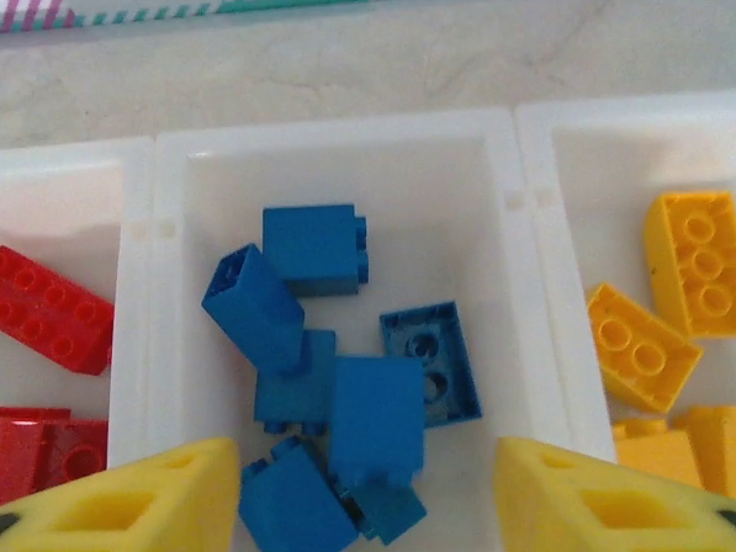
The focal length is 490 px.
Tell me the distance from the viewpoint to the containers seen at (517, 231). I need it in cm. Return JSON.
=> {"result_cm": 15.2}
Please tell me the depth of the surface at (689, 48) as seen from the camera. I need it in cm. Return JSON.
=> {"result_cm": 26.5}
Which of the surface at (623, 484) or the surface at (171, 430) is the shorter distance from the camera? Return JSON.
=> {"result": "surface at (623, 484)"}
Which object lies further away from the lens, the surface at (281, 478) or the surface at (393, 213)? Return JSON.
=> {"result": "surface at (393, 213)"}
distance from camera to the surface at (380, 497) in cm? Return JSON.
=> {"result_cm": 17.2}
